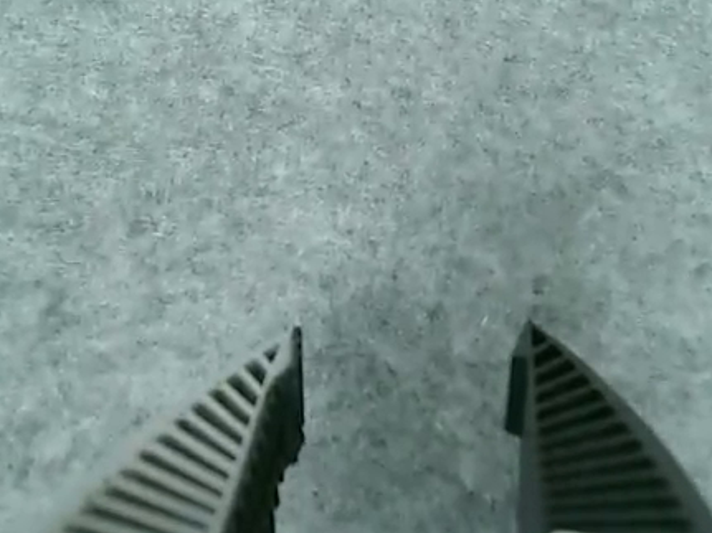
Q: How far away from the viewer does the surface at column 564, row 94 sit? Tell me briefly.
A: Roughly 194 mm from the viewpoint.
Q: Let me know the depth of the surface at column 177, row 245. Tell me briefly.
A: About 177 mm from the camera.
Q: Looking at this photo, what's the depth of the surface at column 161, row 337? Tell me briefly.
A: Close to 175 mm.
Q: What depth does the camera see the surface at column 113, row 426 at? Tell me briefly.
A: Maybe 171 mm.
Q: Does the surface at column 273, row 15 fall at a range of less than 300 mm from the camera? (yes/no)
A: yes
